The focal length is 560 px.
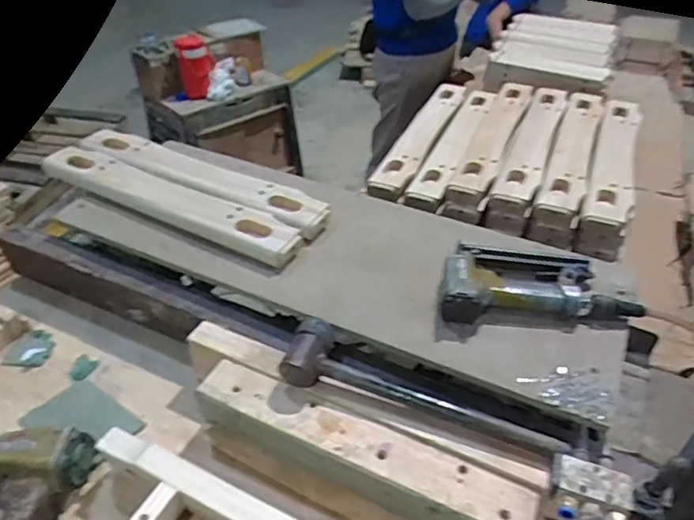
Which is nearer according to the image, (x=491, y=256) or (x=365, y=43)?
(x=491, y=256)

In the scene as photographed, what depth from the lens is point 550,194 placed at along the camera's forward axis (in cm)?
88.5

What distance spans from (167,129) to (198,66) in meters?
0.318

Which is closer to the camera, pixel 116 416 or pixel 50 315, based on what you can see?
pixel 116 416

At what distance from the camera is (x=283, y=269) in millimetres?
781

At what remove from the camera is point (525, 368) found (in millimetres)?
643

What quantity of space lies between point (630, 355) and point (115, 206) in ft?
2.716

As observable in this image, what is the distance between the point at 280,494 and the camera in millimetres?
652

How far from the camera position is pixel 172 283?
0.814 meters

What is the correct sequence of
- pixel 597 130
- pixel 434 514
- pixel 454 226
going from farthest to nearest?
pixel 597 130
pixel 454 226
pixel 434 514

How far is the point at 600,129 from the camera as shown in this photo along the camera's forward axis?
1085 mm

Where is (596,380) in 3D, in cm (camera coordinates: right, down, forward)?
(27.8, 13.4, 62.0)

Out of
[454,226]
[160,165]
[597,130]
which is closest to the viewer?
[454,226]

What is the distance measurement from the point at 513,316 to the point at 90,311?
66.1 centimetres

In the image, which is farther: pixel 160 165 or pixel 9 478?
pixel 160 165

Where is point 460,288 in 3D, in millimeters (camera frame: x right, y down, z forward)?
(138, 35, 677)

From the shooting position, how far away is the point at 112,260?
2.815 feet

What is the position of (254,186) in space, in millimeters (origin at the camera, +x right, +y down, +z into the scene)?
(-152, -121, 921)

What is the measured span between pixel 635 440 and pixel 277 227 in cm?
55.6

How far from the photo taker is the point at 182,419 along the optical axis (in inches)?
28.77

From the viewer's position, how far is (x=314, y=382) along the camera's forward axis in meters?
0.676

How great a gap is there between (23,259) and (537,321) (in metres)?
0.804

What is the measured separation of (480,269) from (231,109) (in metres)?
1.901
